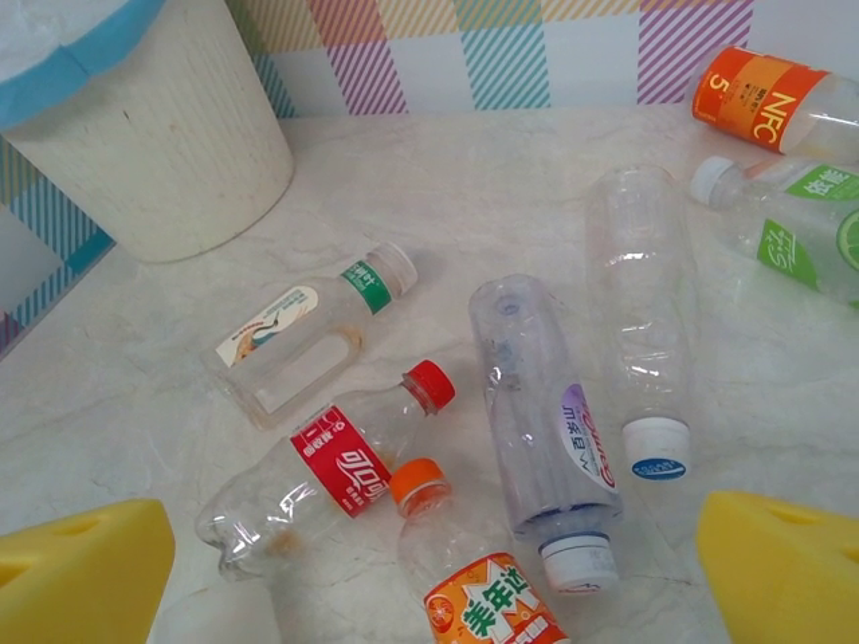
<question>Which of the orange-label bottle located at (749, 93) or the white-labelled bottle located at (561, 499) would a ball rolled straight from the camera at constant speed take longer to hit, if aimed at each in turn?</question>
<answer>The orange-label bottle</answer>
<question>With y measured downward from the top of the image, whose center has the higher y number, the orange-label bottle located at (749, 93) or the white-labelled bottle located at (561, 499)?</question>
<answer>The white-labelled bottle</answer>
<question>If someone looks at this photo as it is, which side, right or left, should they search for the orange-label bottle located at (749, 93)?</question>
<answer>Right</answer>
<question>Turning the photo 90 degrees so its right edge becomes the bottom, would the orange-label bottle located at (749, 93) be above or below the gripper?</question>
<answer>Below</answer>
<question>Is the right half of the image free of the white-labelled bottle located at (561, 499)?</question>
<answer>No</answer>
